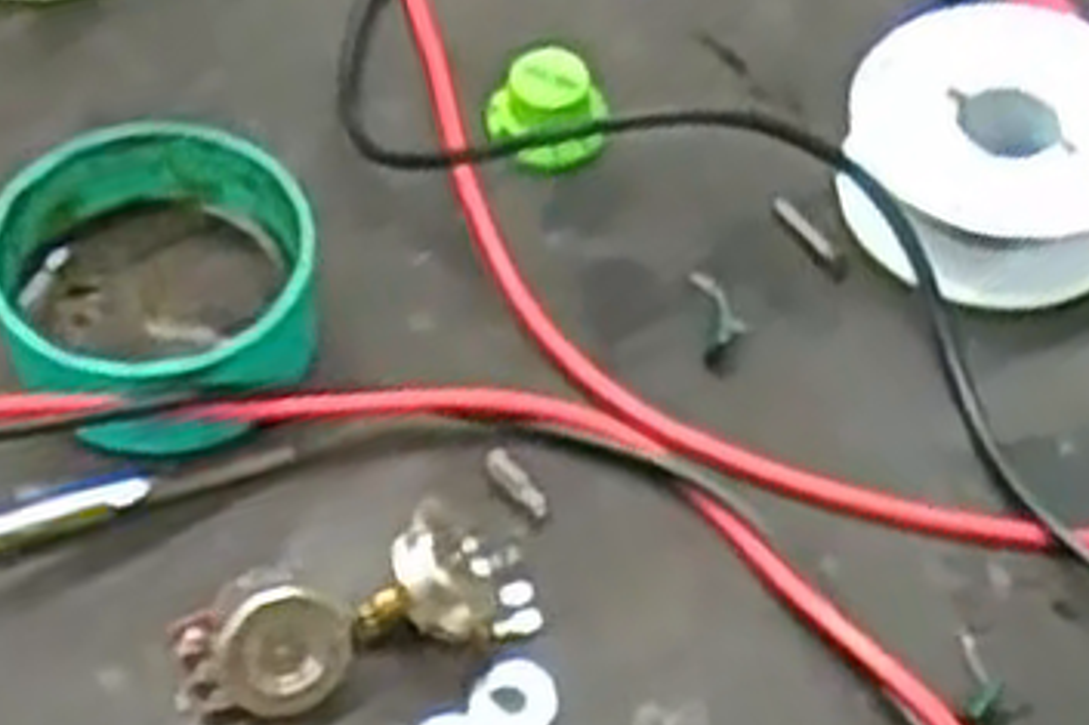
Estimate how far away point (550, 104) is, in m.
0.444
